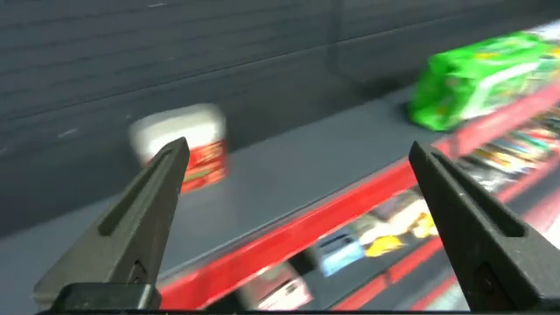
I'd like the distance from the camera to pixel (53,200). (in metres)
0.390 metres
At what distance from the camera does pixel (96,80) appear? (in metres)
0.465 metres
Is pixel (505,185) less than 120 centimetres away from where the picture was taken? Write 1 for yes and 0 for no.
1
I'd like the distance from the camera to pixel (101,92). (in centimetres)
47.6 centimetres
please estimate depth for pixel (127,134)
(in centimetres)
50.7 centimetres
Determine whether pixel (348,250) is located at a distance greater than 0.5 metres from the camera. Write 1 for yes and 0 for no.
1
